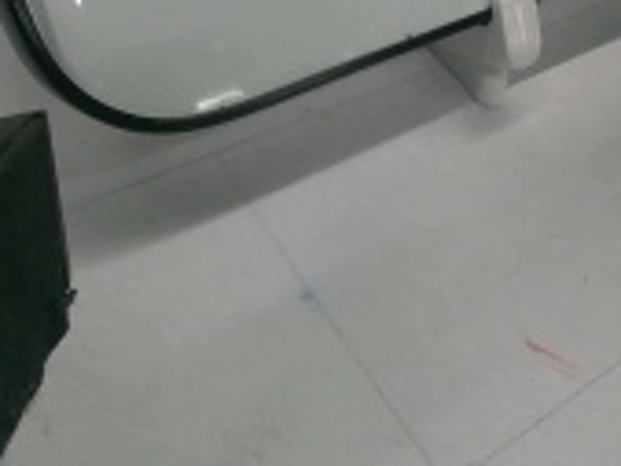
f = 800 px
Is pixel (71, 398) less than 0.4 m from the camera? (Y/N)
Y
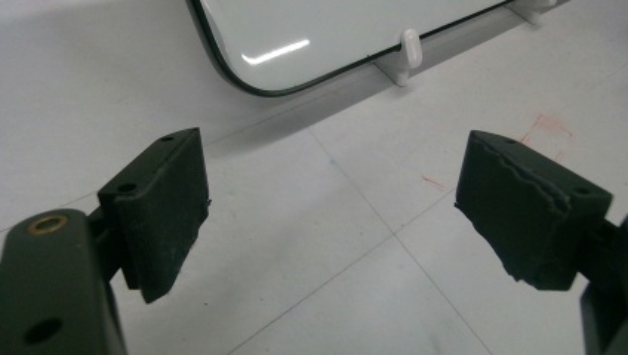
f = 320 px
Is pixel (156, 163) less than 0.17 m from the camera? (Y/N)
Y
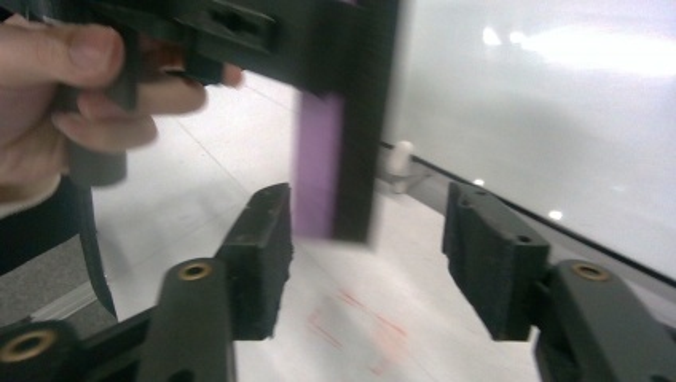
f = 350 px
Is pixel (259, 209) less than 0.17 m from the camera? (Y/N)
Y
